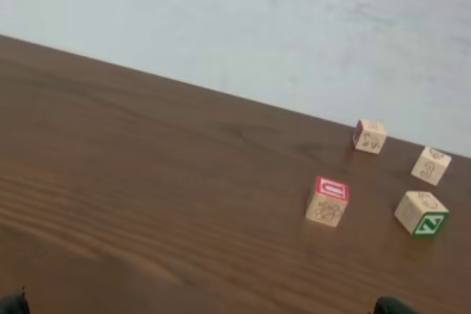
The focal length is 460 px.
If the whitish block at (330, 198) had to be moved to sit on the centre marker, should it go left or right? Answer: Left
Would rotating the camera to the right push the cube at (419, 213) further from the centre of view? Answer: No
Splitting the image with a vertical line between the whitish block at (330, 198) and the cube at (419, 213), is the cube at (419, 213) in the right or left part? Answer: Right
